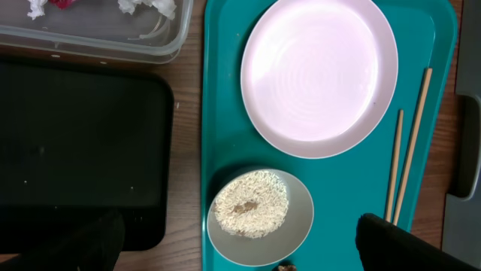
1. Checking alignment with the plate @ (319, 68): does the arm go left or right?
right
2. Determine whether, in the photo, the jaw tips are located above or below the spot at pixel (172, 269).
above
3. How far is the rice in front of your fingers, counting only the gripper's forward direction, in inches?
6.0 in
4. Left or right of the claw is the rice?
right
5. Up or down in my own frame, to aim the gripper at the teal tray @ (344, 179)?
down
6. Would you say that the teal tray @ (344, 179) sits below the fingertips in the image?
no
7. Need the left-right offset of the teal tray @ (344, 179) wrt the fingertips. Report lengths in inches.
right 5.5 in
